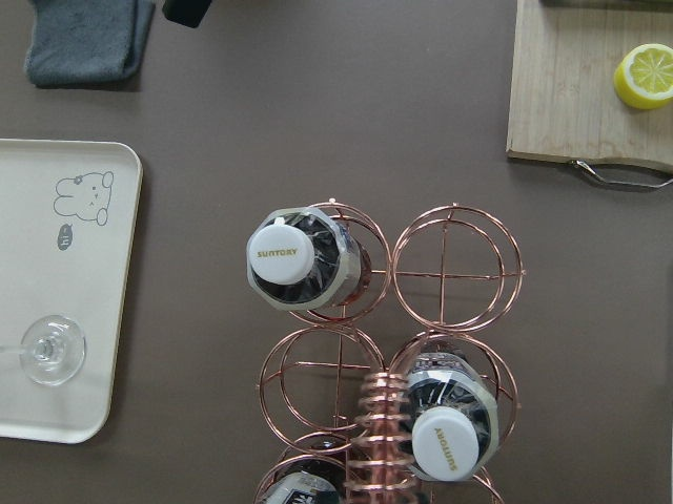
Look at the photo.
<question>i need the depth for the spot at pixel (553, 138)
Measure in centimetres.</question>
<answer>Close to 47.9 centimetres.</answer>
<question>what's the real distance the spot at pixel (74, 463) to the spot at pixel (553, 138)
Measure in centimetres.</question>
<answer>Roughly 56.9 centimetres.</answer>
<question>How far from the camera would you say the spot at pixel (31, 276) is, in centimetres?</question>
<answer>About 51.4 centimetres.</answer>
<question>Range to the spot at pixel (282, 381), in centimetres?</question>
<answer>It's about 47.2 centimetres away.</answer>
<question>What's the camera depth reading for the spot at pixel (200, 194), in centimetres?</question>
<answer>51.5 centimetres from the camera.</answer>
